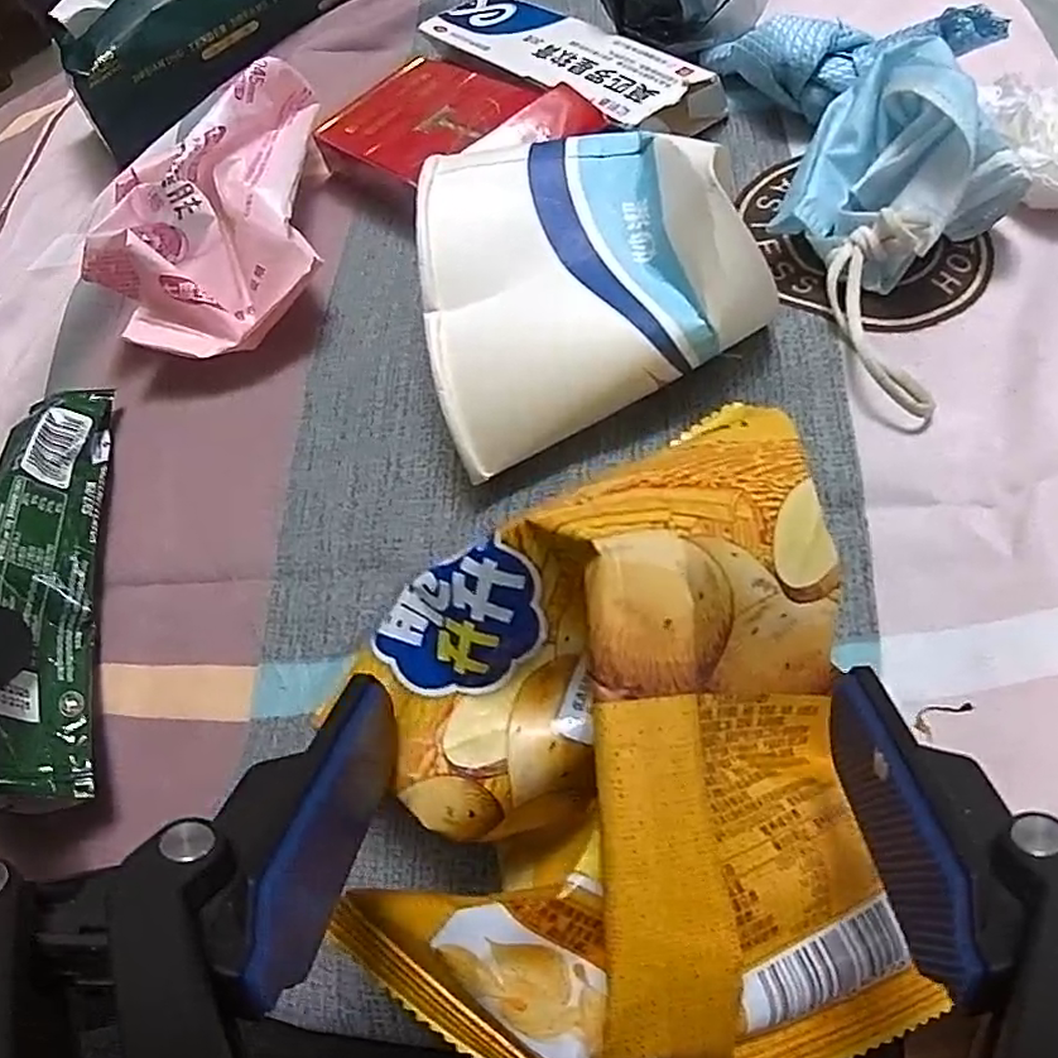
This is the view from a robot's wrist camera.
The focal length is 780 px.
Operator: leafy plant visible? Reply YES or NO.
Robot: NO
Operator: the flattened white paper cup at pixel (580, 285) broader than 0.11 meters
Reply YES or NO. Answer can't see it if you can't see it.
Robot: NO
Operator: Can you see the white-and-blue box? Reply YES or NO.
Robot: YES
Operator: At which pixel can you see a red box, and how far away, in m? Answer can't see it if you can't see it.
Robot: (441, 128), 0.24 meters
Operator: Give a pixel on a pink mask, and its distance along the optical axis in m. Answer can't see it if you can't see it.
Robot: can't see it
